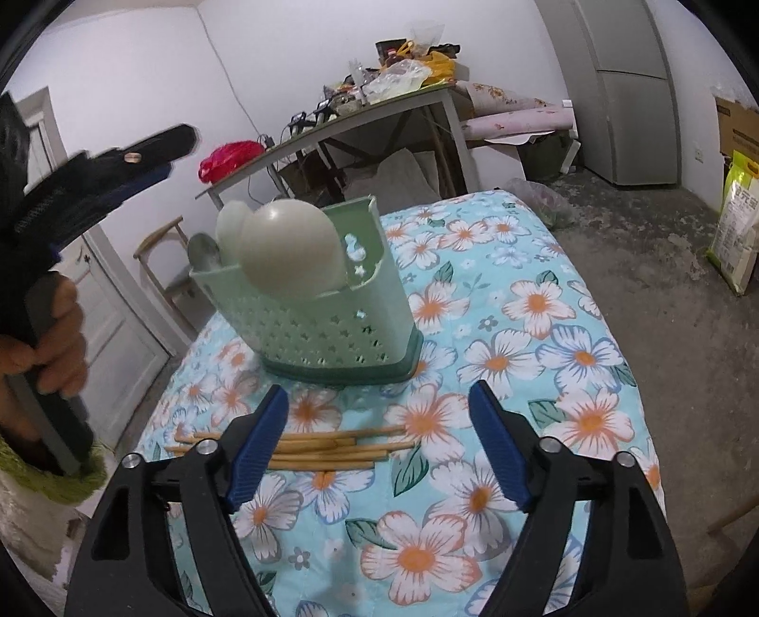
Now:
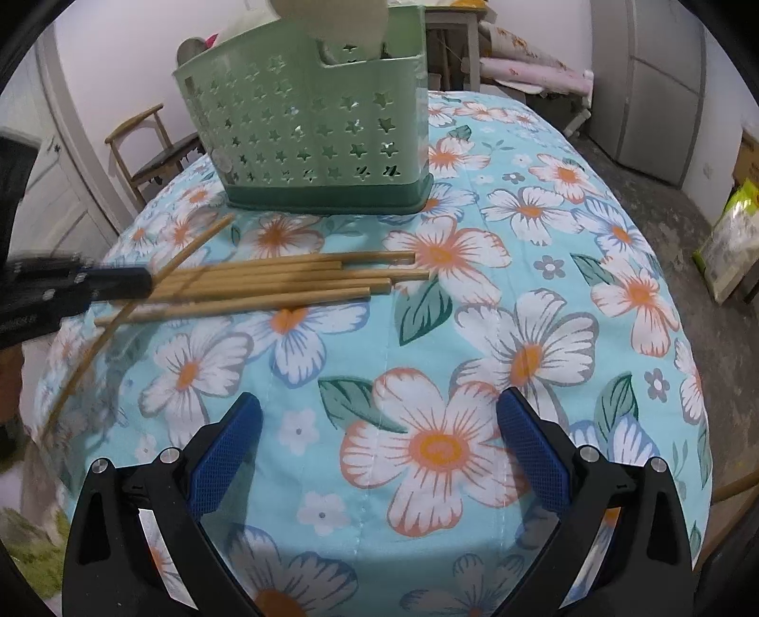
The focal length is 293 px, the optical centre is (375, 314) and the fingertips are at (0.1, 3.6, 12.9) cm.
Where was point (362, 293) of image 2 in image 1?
[370, 460]
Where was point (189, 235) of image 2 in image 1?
[239, 401]
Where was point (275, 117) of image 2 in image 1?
[285, 325]
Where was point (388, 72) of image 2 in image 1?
[358, 296]
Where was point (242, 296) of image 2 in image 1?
[291, 463]
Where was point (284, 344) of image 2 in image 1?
[323, 498]
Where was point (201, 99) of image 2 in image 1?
[221, 302]
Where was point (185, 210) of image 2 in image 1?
[230, 374]
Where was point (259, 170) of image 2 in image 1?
[283, 354]
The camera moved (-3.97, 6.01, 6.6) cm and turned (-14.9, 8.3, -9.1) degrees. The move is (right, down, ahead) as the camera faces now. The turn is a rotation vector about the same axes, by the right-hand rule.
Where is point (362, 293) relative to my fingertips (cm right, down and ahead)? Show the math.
Match in image 1: (370, 460)
Lens distortion: too large to triangulate
Depth ≈ 14.2 cm
Right of the camera = (x − centre x) × depth ÷ focal length = (362 − 375) × 14.2 ÷ 293 = -0.6 cm
Down from the camera = (y − centre y) × depth ÷ focal length = (293 − 314) × 14.2 ÷ 293 = -1.0 cm
Offset = (right, down, depth) − fingertips = (-0.6, -1.0, 14.2) − (0.1, 3.6, 12.9) = (-0.7, -4.6, 1.3) cm
Is that point where the fingertips would close? no
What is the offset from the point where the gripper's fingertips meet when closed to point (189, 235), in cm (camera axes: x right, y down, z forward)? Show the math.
Match in image 1: (239, 401)
Lens distortion: too large to triangulate
Depth ≈ 20.3 cm
Right of the camera ≈ -15.7 cm
Down from the camera ≈ -6.6 cm
Offset = (right, down, depth) − fingertips = (-15.7, -6.6, 20.3) − (0.1, 3.6, 12.9) = (-15.8, -10.2, 7.4) cm
Is that point where the fingertips would close? no
